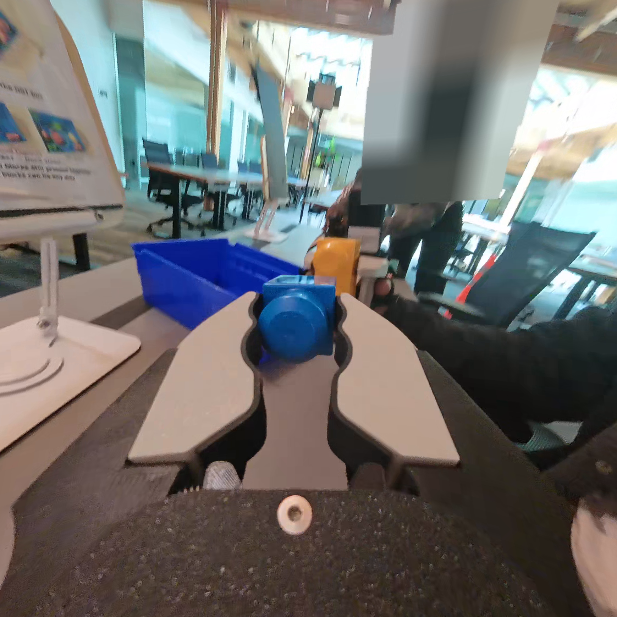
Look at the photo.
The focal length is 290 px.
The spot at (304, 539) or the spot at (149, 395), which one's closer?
the spot at (304, 539)
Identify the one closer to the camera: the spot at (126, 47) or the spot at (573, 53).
the spot at (573, 53)
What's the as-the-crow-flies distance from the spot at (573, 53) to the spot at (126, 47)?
approx. 21.7ft
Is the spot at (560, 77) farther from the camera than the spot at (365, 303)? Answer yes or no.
yes
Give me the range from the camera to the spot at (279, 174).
approx. 4.1ft
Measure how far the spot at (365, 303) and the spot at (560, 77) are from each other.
approx. 21.8ft
